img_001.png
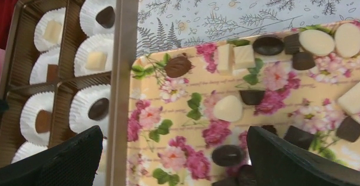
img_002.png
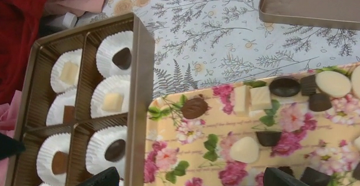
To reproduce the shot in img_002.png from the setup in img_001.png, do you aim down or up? up
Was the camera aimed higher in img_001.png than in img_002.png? no
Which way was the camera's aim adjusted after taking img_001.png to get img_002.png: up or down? up
